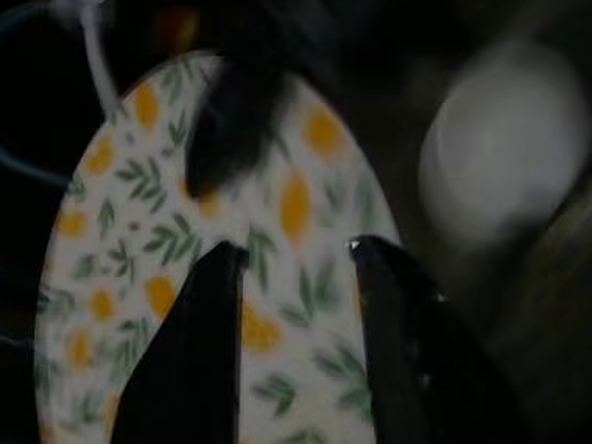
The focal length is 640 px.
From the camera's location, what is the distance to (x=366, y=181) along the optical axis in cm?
17.2

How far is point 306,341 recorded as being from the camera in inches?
7.07

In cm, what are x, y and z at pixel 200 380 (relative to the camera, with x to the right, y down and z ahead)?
(-1.2, 1.9, 7.8)

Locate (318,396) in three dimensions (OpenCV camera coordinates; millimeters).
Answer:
(6, 47, 175)

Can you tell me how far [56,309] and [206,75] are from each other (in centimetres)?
14.2

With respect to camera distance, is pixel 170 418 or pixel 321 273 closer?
pixel 170 418

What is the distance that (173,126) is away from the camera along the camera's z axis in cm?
22.6

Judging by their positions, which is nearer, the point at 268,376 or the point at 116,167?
the point at 268,376

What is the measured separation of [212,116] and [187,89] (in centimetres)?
2.8

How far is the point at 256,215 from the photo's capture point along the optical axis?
199 millimetres

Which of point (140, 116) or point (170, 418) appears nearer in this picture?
point (170, 418)

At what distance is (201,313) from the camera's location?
86 millimetres

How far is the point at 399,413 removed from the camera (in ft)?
0.263

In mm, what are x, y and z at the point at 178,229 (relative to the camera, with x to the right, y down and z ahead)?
(-44, 3, 232)

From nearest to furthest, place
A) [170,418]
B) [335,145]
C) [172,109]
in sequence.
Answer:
[170,418] → [335,145] → [172,109]

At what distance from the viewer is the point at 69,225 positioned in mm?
277

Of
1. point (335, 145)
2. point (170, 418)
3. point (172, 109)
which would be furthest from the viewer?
point (172, 109)

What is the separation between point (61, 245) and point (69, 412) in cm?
7.3

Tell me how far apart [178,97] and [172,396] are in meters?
0.163

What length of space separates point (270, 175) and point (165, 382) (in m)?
0.124

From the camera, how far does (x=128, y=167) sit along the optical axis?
0.822 ft

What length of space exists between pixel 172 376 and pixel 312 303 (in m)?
0.110

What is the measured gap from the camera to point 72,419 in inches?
10.73
